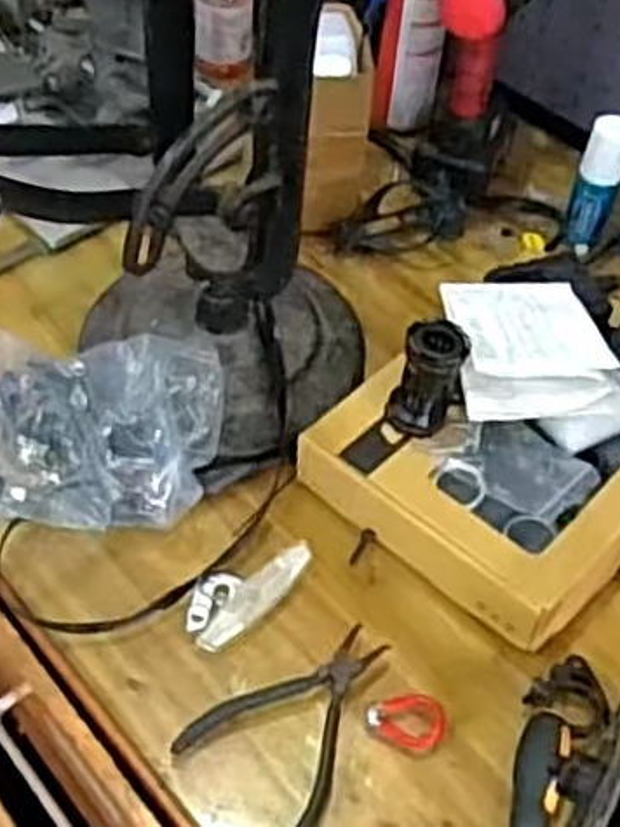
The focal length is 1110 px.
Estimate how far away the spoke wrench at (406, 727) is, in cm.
74.6
